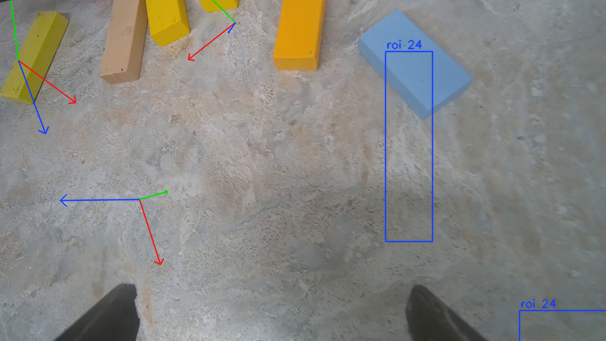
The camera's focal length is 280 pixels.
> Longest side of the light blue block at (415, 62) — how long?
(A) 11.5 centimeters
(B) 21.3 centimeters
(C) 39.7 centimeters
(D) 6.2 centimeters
D
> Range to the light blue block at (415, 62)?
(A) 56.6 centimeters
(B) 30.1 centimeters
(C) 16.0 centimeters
C
